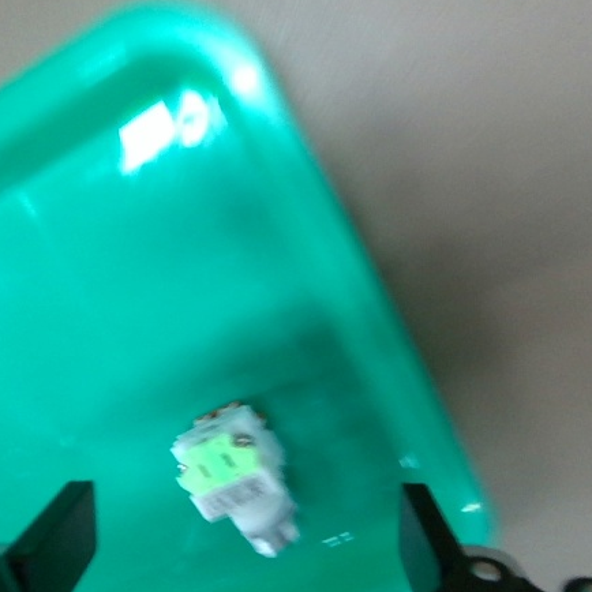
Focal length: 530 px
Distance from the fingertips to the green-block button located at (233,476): 5 centimeters.
